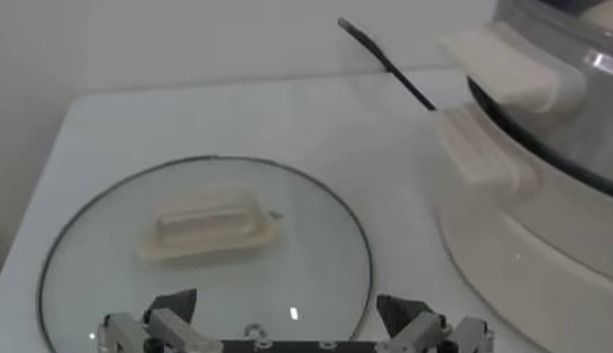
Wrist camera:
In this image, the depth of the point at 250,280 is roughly 13.9 inches.
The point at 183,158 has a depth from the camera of 18.9 inches.
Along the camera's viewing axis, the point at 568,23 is 9.6 inches out.
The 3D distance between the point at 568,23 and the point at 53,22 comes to 21.0 inches.
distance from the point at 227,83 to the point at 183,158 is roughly 6.8 inches
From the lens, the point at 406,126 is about 21.7 inches away.
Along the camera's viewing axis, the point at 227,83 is 24.2 inches out.
